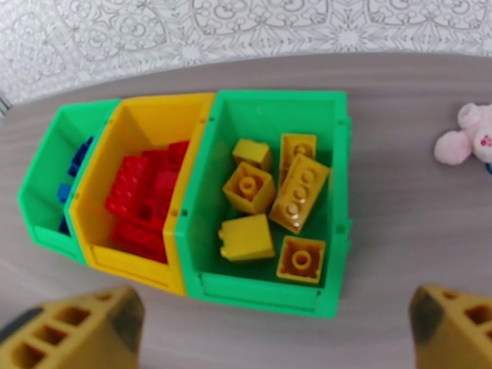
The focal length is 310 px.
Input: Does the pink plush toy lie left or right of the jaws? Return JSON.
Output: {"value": "right"}
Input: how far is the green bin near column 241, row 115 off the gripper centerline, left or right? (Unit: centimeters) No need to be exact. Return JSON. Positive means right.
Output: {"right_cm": -4}
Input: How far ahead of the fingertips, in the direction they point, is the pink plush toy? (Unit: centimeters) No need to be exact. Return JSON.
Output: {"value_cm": 18}
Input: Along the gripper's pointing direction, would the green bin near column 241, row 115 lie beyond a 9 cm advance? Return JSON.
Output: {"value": true}
